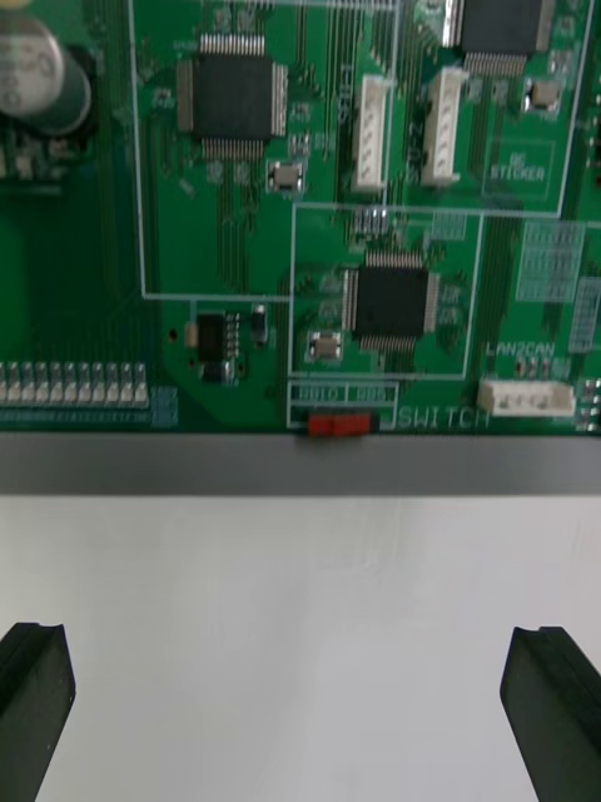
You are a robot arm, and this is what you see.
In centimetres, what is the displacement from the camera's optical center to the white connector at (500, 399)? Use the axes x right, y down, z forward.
(3.0, 0.0, 7.2)
